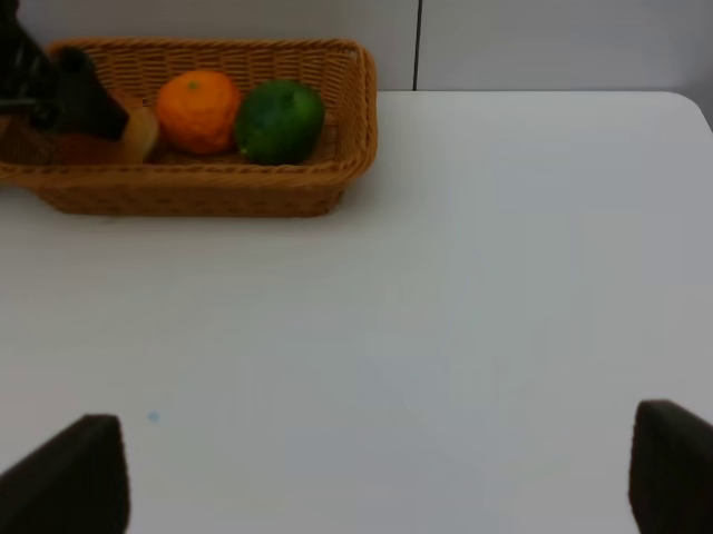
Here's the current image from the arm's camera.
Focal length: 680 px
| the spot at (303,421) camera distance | 424 mm. |
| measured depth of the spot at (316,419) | 424 mm. |
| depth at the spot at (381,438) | 415 mm. |
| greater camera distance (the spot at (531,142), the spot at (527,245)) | The spot at (531,142). |
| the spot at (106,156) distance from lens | 541 mm. |
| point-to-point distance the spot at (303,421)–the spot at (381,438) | 50 mm. |
